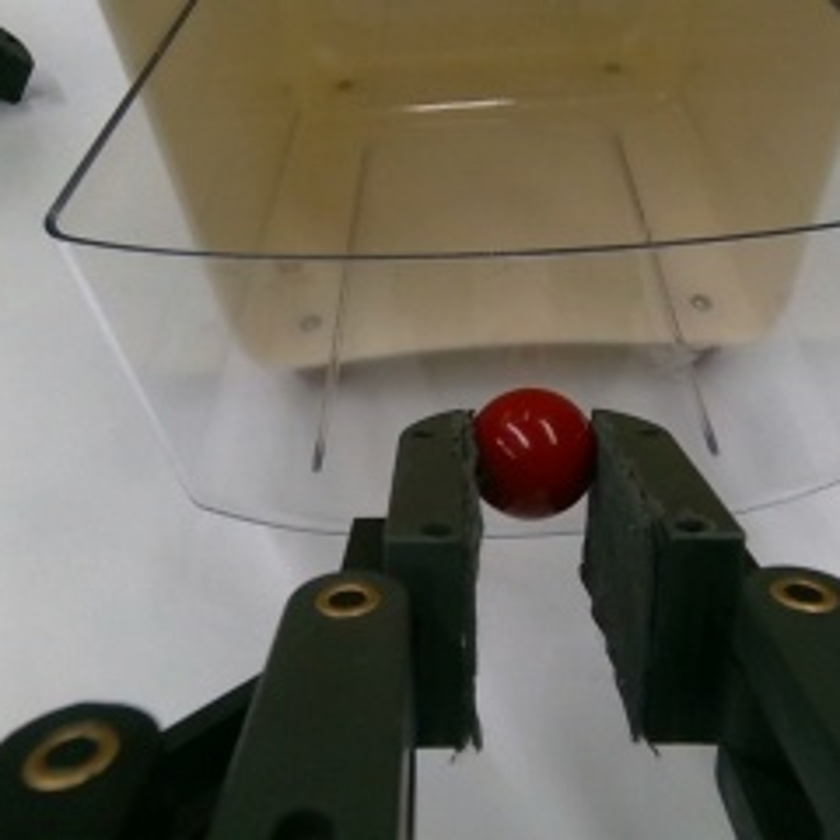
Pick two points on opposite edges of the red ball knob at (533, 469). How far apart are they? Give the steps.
Actual size ≈ 1.7 cm
Edge pixels: (533, 390), (533, 516)
Size in the image = 516 − 390 = 126 px
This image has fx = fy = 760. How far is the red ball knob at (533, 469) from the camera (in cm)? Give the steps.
Distance from the camera = focal length × actual size ÷ size in the image = 760 × 1.7 ÷ 126 = 10.3 cm
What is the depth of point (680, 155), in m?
0.254
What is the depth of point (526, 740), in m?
0.137
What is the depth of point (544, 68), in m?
0.281
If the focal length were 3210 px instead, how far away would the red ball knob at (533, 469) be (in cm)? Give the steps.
Distance from the camera = focal length × actual size ÷ size in the image = 3210 × 1.7 ÷ 126 = 43.3 cm
